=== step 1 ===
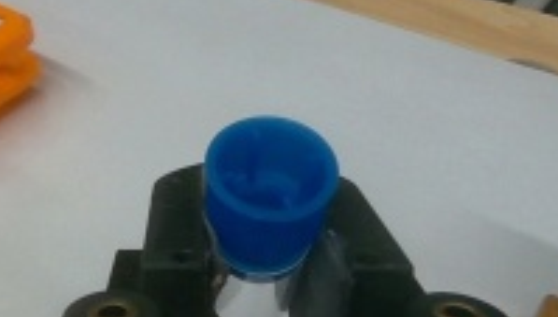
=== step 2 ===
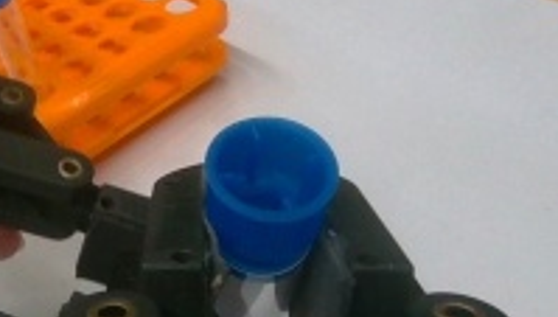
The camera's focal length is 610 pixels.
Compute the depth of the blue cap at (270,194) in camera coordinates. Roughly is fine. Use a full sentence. The distance between the lens and the blue cap at (270,194) is 96 millimetres.
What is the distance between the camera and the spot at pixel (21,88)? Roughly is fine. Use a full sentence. The photo places the spot at pixel (21,88) at a depth of 126 millimetres.
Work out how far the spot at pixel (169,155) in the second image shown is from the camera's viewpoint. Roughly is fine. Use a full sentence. Measured from the camera, the spot at pixel (169,155) in the second image shown is 296 millimetres away.
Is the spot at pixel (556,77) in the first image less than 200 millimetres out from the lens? nope
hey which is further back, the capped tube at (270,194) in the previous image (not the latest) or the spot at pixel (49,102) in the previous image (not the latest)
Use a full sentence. Comparing the capped tube at (270,194) in the previous image (not the latest) with the spot at pixel (49,102) in the previous image (not the latest), the object at greater depth is the spot at pixel (49,102) in the previous image (not the latest).
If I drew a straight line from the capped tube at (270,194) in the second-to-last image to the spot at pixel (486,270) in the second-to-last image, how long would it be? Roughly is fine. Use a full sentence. As the crow flies, the capped tube at (270,194) in the second-to-last image to the spot at pixel (486,270) in the second-to-last image is 191 millimetres.
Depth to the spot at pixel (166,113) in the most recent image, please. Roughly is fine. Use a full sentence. The photo places the spot at pixel (166,113) in the most recent image at a depth of 319 millimetres.
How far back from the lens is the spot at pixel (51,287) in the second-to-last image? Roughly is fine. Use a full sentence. Measured from the camera, the spot at pixel (51,287) in the second-to-last image is 243 millimetres away.
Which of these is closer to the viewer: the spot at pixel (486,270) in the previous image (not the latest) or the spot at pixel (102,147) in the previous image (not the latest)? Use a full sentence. In the depth comparison of the spot at pixel (486,270) in the previous image (not the latest) and the spot at pixel (102,147) in the previous image (not the latest), the closer one is the spot at pixel (486,270) in the previous image (not the latest).
